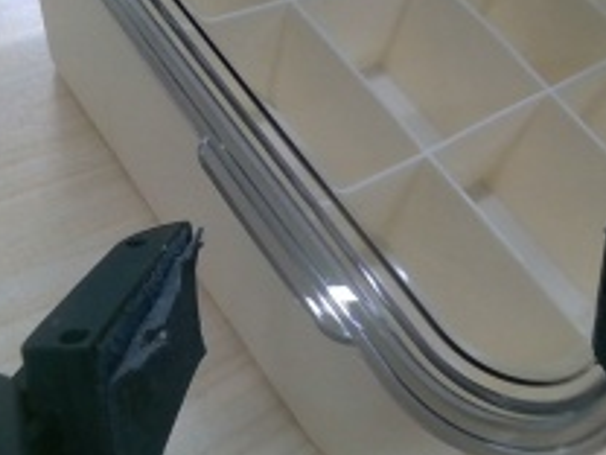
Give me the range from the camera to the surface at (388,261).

0.105 m.

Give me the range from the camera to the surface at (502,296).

0.166 m.

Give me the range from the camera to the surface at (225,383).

0.174 m.

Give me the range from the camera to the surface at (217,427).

0.168 m.

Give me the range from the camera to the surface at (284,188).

0.110 m.

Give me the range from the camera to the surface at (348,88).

0.181 m.

